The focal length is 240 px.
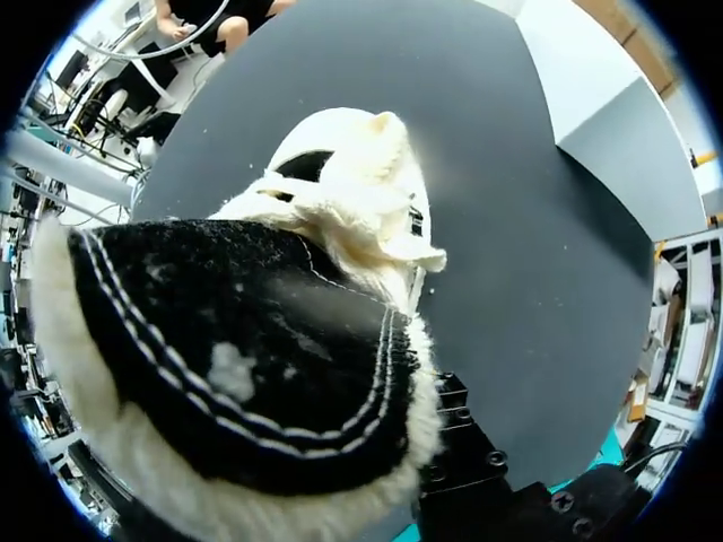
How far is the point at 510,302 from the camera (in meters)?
0.15

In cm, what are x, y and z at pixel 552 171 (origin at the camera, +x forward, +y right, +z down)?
(15.6, 17.7, -9.0)

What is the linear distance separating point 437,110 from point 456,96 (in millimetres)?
32

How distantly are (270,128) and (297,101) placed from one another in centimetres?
3.4

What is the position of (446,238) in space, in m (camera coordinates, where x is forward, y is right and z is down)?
(0.150, 0.055, -0.019)

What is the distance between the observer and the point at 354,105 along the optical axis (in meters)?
0.16

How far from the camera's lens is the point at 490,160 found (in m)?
0.15

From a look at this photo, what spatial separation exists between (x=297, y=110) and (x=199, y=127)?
10.2cm

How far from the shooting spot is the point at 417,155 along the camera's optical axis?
155mm

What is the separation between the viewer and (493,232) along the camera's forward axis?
5.95 inches

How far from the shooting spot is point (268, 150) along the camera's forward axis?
154 mm

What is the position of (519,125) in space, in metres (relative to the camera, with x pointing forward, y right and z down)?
(0.159, 0.147, -0.134)

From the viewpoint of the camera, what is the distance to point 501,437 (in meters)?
0.14

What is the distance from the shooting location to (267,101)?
0.16m

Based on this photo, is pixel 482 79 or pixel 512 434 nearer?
pixel 512 434

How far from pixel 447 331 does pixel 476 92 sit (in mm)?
215

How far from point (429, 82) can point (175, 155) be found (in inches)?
9.60

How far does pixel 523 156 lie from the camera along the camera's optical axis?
6.17 inches

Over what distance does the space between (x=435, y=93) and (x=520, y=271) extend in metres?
0.16
